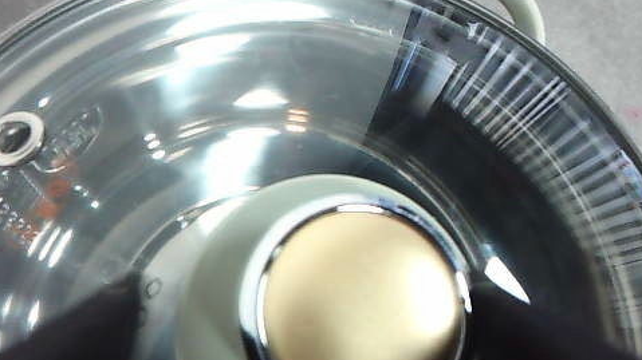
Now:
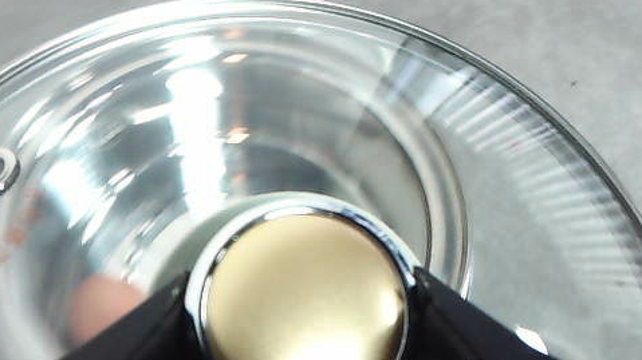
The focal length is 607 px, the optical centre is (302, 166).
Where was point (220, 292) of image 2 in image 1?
moved
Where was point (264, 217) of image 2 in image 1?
moved
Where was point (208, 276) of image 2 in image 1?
moved
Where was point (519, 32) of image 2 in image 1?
out of view
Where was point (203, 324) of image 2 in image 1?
moved
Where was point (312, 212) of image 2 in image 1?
moved
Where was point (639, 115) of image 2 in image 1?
out of view
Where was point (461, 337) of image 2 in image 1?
on the gripper
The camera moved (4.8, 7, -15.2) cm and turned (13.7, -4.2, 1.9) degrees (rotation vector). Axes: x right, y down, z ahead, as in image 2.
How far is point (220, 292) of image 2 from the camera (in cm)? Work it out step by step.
Same point in image 1: it moved, so can't triangulate
Depth ≈ 10.9 cm
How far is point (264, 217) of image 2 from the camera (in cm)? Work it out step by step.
Same point in image 1: it moved, so can't triangulate
Depth ≈ 11.5 cm
